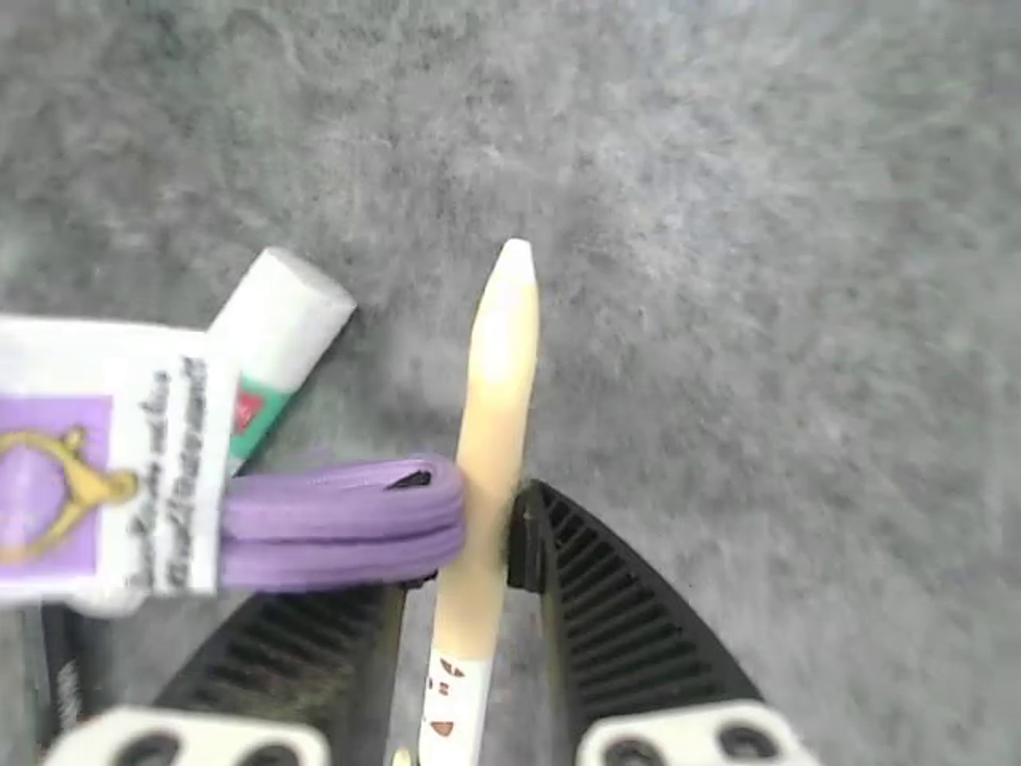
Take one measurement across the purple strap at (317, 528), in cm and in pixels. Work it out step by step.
Physical span ≈ 3.5 cm
Edges: (222, 538), (461, 513)
Span in the image = √((461 − 222)² + (538 − 513)²) = 240 px
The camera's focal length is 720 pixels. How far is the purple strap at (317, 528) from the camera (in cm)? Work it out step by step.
Depth = focal length × physical span ÷ span in the image = 720 × 3.5 ÷ 240 = 10.5 cm
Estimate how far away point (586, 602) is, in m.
0.10
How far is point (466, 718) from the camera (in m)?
0.14
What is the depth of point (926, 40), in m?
0.15
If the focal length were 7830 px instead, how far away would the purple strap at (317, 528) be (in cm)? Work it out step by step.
Depth = focal length × physical span ÷ span in the image = 7830 × 3.5 ÷ 240 = 114.2 cm
